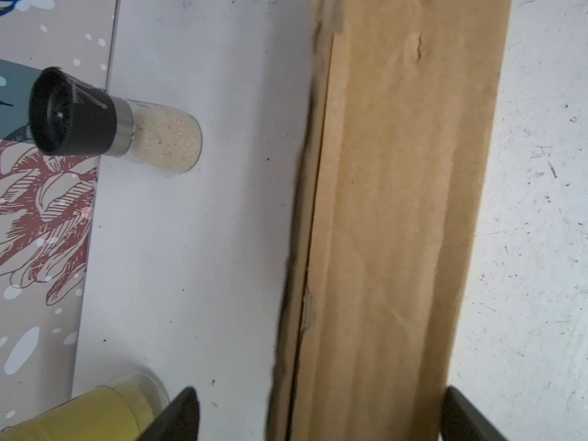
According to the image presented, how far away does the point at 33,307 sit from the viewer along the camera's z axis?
471mm

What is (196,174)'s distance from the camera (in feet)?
1.17

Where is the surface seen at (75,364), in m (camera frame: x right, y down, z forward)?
(-0.332, 0.207, 0.494)

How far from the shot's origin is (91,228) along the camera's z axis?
50.3 centimetres

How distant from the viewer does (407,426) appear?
0.09m

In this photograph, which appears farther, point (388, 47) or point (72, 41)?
point (72, 41)

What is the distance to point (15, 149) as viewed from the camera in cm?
41.1

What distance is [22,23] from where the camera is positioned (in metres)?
0.39

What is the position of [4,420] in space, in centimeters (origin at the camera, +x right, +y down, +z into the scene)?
(-41.9, 27.3, 47.8)

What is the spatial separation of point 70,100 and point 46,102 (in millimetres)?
45

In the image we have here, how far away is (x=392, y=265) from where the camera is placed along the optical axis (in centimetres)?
9.0

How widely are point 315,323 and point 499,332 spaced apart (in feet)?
0.63

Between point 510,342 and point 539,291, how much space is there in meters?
0.04

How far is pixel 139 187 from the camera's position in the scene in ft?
1.33

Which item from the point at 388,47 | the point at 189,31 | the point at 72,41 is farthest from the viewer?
the point at 72,41

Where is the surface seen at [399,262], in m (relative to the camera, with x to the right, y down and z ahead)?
(0.032, 0.012, 0.089)

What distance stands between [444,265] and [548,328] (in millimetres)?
181

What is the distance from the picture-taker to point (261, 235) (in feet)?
1.03

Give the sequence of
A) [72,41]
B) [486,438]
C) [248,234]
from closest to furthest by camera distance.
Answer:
[486,438], [248,234], [72,41]

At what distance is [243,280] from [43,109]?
216mm

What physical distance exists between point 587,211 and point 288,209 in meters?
0.23

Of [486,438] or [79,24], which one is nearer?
[486,438]
